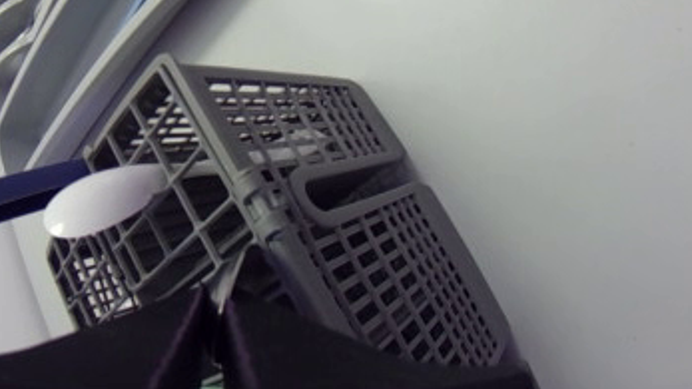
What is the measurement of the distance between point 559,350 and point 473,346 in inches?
2.61

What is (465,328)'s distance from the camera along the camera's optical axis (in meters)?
0.16

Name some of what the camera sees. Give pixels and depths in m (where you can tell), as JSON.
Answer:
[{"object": "thin silvery cutlery handle", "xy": [234, 264]}, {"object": "white spoon", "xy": [108, 200], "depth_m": 0.116}]

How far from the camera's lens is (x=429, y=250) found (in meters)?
0.17

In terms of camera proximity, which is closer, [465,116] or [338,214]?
[338,214]

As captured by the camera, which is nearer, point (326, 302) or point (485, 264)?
point (326, 302)

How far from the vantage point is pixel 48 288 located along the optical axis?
48.0 centimetres

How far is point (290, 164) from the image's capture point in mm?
134

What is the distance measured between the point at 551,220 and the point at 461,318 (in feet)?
0.21

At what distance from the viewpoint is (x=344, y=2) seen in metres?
0.22

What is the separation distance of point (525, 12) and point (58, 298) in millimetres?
563

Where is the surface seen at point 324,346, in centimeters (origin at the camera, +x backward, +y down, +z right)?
(-6.6, 2.3, -0.3)

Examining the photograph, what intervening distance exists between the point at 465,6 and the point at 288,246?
0.478 ft

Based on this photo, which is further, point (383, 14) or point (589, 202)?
point (383, 14)

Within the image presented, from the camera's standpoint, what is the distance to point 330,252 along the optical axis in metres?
0.13

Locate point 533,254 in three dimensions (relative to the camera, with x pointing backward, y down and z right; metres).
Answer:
(-0.194, 0.027, 0.087)

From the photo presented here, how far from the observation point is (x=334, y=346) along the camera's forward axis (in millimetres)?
67

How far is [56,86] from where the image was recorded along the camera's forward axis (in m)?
0.37
